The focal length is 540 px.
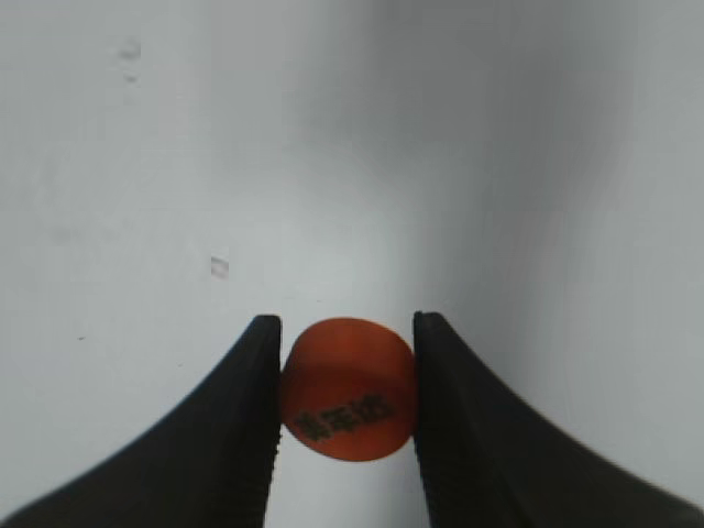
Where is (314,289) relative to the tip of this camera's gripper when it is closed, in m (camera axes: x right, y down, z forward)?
(-0.015, -0.007, 0.091)

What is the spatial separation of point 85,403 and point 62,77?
132mm

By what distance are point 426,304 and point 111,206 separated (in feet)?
0.412

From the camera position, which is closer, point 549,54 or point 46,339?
point 549,54

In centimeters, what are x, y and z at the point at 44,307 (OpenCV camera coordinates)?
(-12.4, 2.5, 21.7)

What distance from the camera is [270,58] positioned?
18.7 centimetres

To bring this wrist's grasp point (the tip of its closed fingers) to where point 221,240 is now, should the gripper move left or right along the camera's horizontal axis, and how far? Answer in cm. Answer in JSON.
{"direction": "left", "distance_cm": 5.0}

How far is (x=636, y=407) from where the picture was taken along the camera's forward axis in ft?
0.733

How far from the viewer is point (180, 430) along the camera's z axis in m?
0.076

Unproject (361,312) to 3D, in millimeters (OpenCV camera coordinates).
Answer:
(3, 28, 215)

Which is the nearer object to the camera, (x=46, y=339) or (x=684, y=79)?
(x=684, y=79)

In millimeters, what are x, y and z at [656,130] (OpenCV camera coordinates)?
(106, -40, 191)

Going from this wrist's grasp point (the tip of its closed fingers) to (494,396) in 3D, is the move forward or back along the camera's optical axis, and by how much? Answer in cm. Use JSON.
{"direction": "back", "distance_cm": 3.7}

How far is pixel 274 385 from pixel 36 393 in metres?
0.176

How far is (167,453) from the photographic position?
7.0cm

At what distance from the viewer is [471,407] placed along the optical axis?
8.1cm

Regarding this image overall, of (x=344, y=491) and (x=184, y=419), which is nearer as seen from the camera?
(x=184, y=419)

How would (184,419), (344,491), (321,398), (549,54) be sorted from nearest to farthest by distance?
1. (184,419)
2. (321,398)
3. (549,54)
4. (344,491)

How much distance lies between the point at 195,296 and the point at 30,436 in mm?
102

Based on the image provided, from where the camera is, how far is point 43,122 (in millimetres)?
196

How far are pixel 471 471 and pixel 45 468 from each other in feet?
0.780

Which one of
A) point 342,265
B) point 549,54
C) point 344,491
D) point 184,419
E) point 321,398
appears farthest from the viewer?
point 344,491

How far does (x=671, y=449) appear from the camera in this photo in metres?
0.229

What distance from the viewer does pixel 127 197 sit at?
0.666ft

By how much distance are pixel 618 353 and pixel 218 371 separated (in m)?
0.179

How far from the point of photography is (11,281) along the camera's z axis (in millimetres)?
214

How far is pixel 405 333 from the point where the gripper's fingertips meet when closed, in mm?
99
